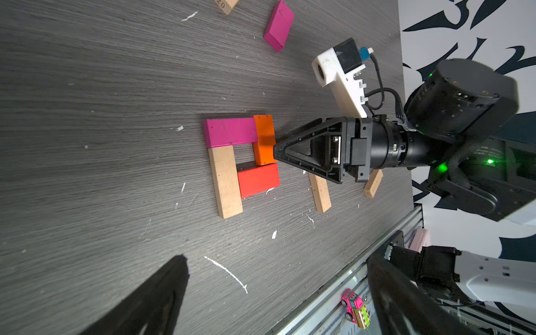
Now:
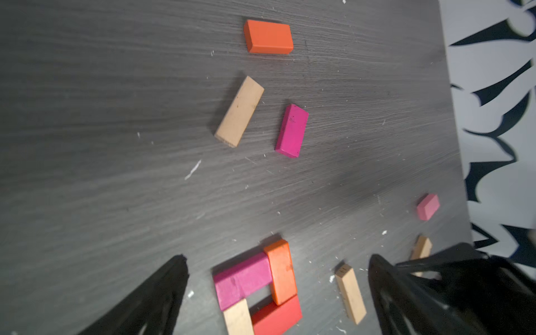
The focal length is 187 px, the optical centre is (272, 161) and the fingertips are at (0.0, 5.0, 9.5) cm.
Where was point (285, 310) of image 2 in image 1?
[265, 170]
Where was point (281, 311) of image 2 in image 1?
[262, 170]
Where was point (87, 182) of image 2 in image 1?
out of view
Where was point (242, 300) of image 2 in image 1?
[230, 145]
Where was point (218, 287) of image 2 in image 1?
[210, 124]
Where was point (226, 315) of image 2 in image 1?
[214, 152]
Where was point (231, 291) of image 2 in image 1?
[221, 133]
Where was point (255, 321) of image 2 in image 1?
[239, 170]
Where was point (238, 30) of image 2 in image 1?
out of view
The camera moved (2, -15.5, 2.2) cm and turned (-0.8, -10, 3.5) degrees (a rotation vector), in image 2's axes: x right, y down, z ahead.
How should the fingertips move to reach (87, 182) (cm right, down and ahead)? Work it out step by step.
Same point in image 1: out of view, so can't triangulate
Estimated depth ≈ 15.4 cm
Right of the camera ≈ -15.4 cm
Down from the camera ≈ 1.7 cm
Offset = (right, down, depth) − fingertips = (-15.4, 1.7, 15.4) − (0.0, 5.0, 9.5) = (-15.4, -3.3, 5.9) cm
Is that point where the fingertips would close? no
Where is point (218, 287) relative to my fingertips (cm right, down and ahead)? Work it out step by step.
Same point in image 1: (210, 124)
Lens distortion: small
With the camera's turn undone = (210, 124) rotated by (0.8, 10, -3.5) degrees = (242, 126)
Disparity in y = 126 − 287 = -161 px
Pixels from centre = 126 − 161 = -35 px
Depth = (focal length × move down − pixels from centre × move ahead) ÷ disparity = (187 × (-15.5) − (-35) × 2.2) ÷ (-161) = (-2898.5 − (-77)) ÷ (-161) = -2821.5 ÷ (-161) = 17.5 cm
Right of the camera ≈ -5.1 cm
Down from the camera ≈ 11.1 cm
Offset = (right, down, depth) − fingertips = (-5.1, 11.1, 17.5) − (0.0, 5.0, 9.5) = (-5.1, 6.1, 8.0) cm
Is that point where the fingertips would close? no
